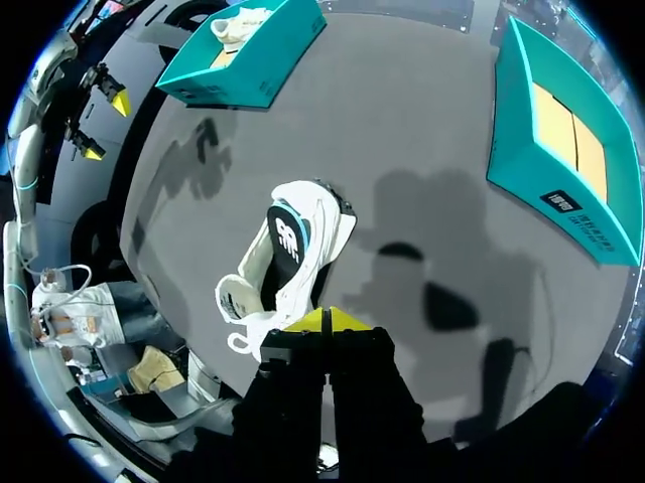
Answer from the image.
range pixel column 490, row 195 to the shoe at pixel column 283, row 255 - 0.31 meters.
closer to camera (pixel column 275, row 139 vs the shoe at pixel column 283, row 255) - The shoe at pixel column 283, row 255.
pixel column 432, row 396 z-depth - 0.25 meters.
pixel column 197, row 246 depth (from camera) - 0.41 meters.
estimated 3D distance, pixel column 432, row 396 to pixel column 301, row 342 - 0.35 meters.
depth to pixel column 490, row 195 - 0.24 meters.
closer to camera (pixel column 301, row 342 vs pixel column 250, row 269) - Pixel column 301, row 342.
